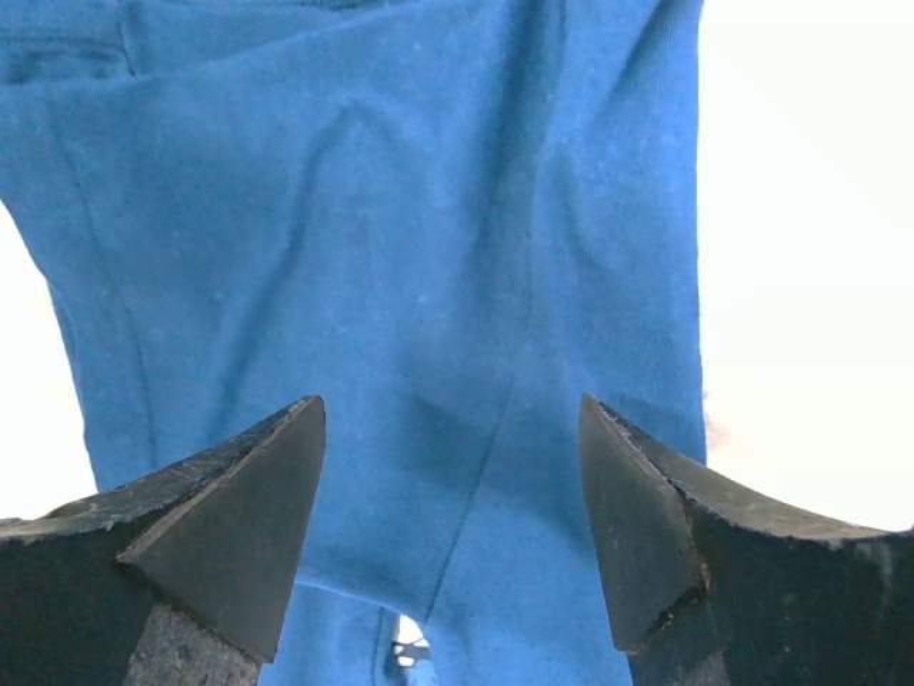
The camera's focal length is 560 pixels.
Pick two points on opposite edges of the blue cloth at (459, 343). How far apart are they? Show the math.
True size: about 21.9 cm
Endpoints: (66, 343), (697, 343)
Size in pixels = 697 - 66 = 631 px
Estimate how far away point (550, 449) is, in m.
0.181
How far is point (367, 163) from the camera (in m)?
0.178
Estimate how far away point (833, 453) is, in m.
0.179
